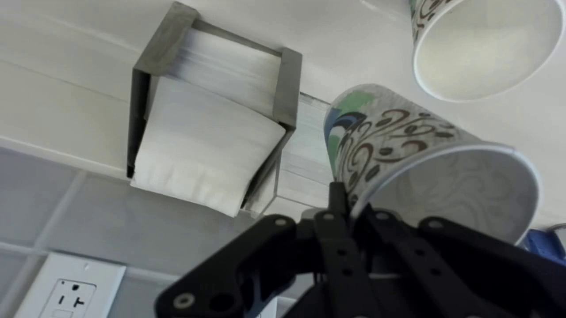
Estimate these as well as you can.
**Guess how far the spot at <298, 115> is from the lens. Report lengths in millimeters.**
391 millimetres.

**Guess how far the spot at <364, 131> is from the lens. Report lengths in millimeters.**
169 millimetres.

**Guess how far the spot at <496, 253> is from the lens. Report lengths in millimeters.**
101 millimetres.

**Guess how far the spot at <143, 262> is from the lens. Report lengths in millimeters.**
341 millimetres.

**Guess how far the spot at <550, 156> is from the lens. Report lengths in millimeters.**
450 millimetres.

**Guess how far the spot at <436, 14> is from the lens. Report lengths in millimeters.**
205 millimetres.

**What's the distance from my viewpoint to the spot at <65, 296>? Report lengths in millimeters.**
300 millimetres.

